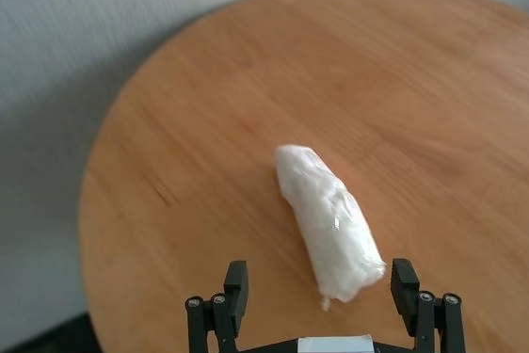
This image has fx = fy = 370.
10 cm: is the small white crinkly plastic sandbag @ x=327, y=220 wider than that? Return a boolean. false
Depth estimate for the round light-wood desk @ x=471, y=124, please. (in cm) That's 37 cm.
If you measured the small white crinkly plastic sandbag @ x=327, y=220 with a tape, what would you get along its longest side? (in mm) It's about 126 mm long.
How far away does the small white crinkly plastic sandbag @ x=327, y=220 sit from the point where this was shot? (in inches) Depth: 10 in.
